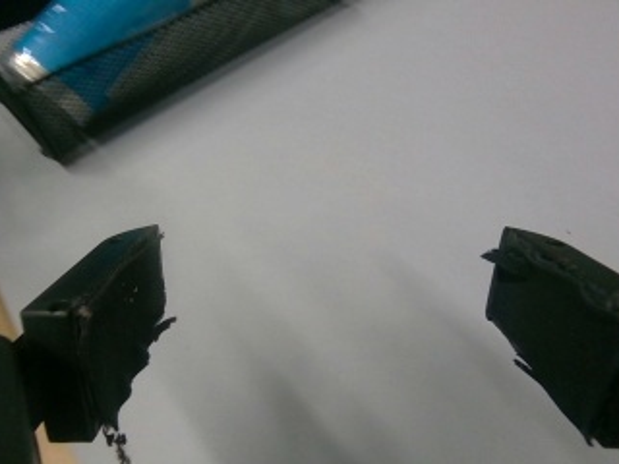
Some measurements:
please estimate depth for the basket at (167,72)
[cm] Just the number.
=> 28.9
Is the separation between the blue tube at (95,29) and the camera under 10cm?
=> No
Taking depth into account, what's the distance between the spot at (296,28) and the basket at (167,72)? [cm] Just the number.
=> 13.9
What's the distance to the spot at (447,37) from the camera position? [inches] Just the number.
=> 13.6
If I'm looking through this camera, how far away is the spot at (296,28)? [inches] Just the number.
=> 14.6
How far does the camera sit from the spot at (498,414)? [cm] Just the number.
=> 16.3
